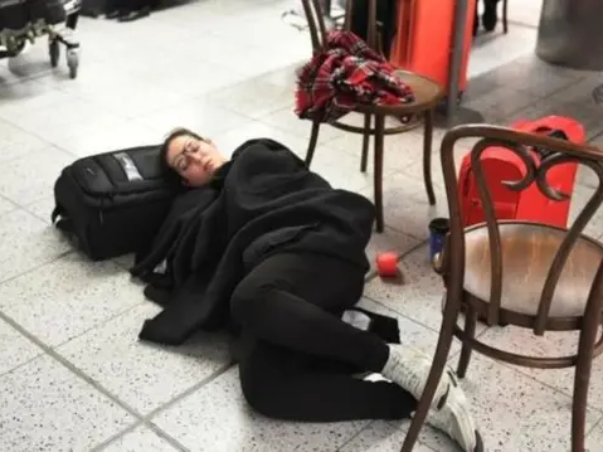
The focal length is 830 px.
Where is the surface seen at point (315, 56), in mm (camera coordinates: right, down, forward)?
(45, -552, 2687)

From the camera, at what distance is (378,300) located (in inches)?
94.6

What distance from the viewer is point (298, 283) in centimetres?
201

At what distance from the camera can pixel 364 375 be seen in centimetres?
205

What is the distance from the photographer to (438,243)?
243 cm

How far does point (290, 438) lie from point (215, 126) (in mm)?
1928

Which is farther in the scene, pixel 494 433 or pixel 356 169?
pixel 356 169

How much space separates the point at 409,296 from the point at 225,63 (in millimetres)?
2302

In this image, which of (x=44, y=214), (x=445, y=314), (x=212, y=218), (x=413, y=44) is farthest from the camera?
(x=413, y=44)

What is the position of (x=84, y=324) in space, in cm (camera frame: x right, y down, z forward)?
(-60, 27, 231)

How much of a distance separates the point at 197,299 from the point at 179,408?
0.35 meters

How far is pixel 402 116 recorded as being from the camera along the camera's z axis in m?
2.65

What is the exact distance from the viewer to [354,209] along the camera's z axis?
219cm

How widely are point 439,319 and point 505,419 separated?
0.42m

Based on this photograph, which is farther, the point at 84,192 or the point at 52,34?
the point at 52,34

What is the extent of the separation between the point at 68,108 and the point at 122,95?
0.28 m

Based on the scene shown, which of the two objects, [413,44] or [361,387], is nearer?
[361,387]

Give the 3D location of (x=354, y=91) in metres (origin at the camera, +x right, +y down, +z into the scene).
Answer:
(0.16, -0.41, 2.52)

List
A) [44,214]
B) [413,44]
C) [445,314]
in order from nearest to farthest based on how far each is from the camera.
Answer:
[445,314] < [44,214] < [413,44]

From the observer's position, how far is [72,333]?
227cm

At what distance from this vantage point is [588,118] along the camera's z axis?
12.0ft

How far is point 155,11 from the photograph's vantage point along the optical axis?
5.20m

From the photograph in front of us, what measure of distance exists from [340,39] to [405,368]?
124cm
